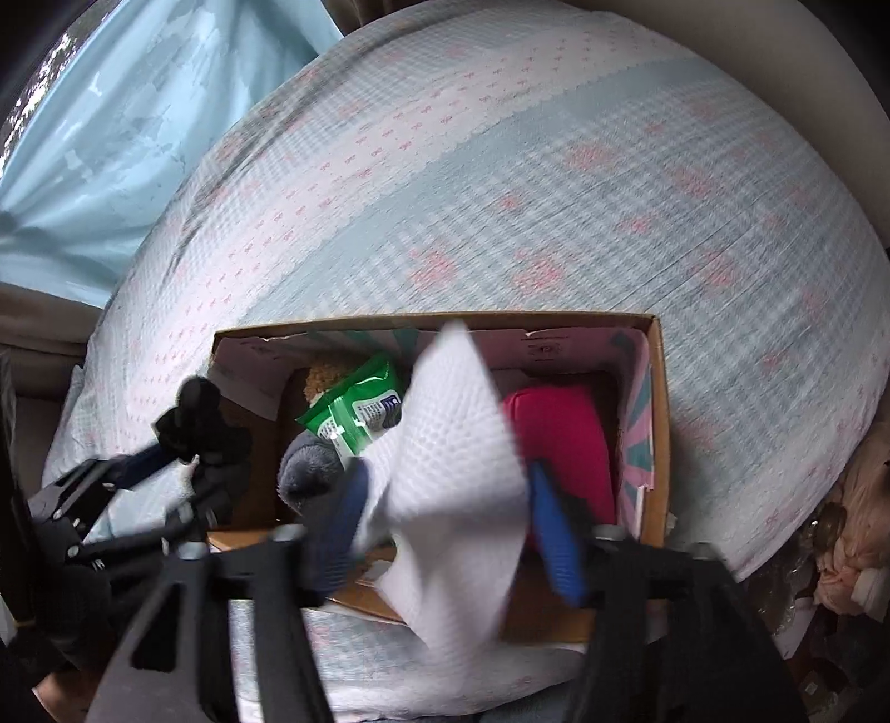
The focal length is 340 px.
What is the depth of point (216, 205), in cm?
44.5
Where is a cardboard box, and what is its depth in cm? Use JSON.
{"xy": [257, 367], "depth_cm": 26.9}
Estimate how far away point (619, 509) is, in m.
0.18
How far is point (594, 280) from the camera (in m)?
0.25
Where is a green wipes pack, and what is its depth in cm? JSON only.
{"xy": [362, 405], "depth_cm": 20.5}
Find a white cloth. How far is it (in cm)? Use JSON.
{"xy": [449, 488], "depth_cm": 10.9}
